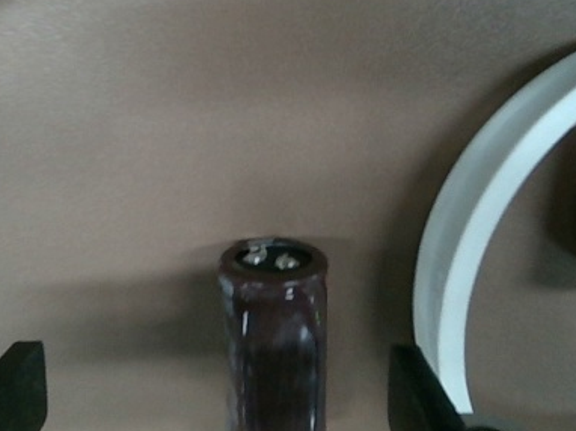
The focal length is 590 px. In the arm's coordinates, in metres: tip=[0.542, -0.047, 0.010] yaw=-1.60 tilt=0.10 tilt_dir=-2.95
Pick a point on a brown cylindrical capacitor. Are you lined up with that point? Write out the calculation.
Brown cylindrical capacitor: pixel (275, 357)
Spot straight below the gripper: (219, 346)
Offset right in the image ≈ 0.016 m
Offset up in the image ≈ 0.011 m
Image right, in the arm's axes = (cos(yaw), sin(yaw)) = (cos(-1.60), sin(-1.60)) = (-0.029, -1.000)
Image up, in the arm's axes = (-sin(yaw), cos(yaw)) = (1.000, -0.029)
Move = offset right × image right + offset up × image up = 0.016 × (-0.029, -1.000) + 0.011 × (1.000, -0.029) = (0.011, -0.016) m
Target = tip + move = (0.542, -0.047) + (0.011, -0.016) = (0.553, -0.063) m
Length of the move = √(0.011² + (-0.016)²) = 0.019 m
Lined up (within 0.02 m)? 0.019 < 0.02, so yes
